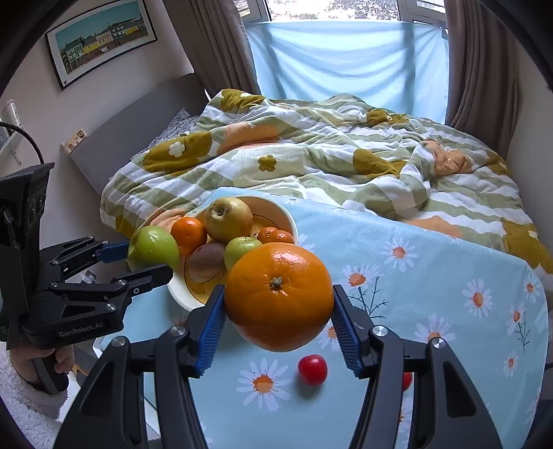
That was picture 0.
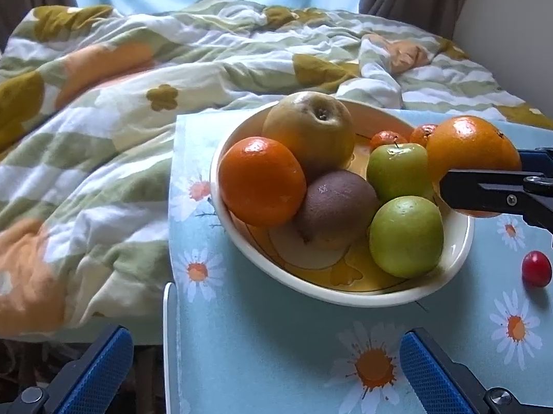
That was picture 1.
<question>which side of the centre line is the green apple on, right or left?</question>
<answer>right</answer>
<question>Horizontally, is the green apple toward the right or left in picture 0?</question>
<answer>left</answer>
